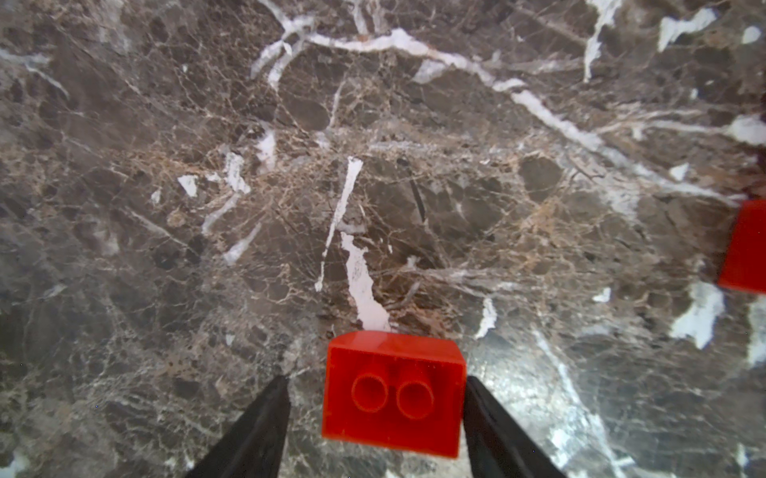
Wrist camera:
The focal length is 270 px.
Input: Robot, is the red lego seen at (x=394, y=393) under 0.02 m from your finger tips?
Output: yes
